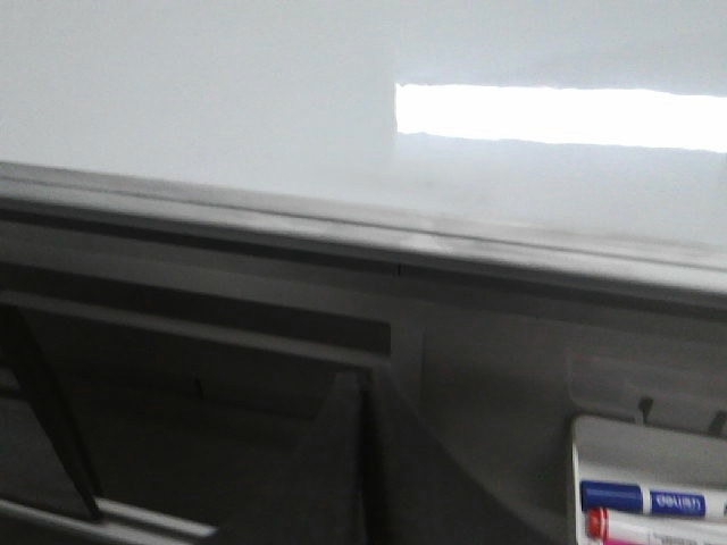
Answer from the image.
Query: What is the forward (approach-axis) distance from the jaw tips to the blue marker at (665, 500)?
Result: Approximately 14.4 centimeters
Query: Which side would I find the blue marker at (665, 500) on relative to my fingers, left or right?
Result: Right
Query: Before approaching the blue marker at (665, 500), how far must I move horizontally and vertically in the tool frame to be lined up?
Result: Right: 16.7 centimeters / down: 16.3 centimeters
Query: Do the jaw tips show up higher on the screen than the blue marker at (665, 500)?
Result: Yes
